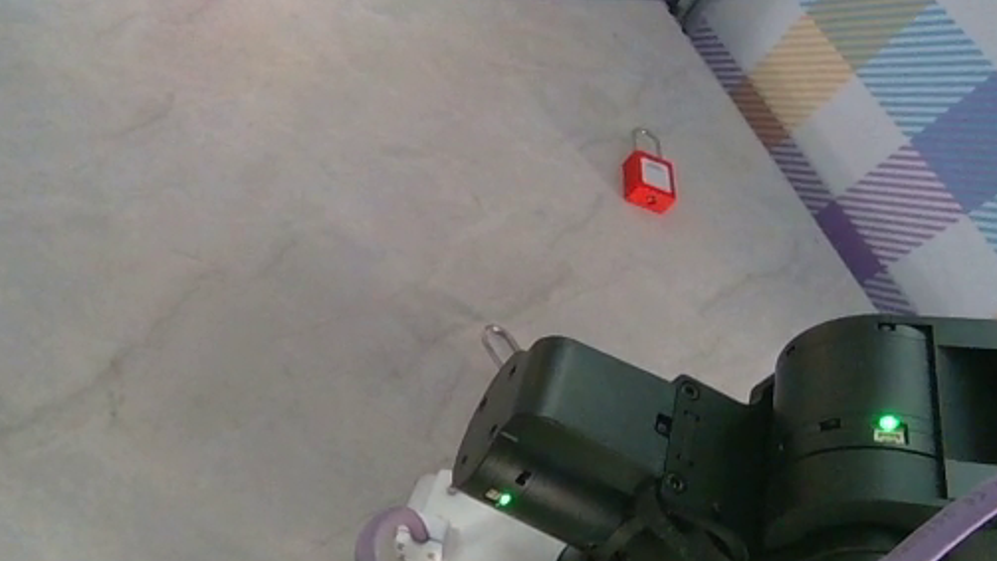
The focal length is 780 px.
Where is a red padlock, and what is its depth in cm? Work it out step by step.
Position in the image: (649, 173)
Edge pixels: (623, 169), (672, 169)
Size in pixels = 672 - 623 = 49 px
True size: about 4.3 cm
Depth = focal length * true size / size in pixels = 780 * 4.3 / 49 = 68.4 cm
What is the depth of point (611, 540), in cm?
26.6
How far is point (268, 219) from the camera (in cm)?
52.1
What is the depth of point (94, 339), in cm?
43.8
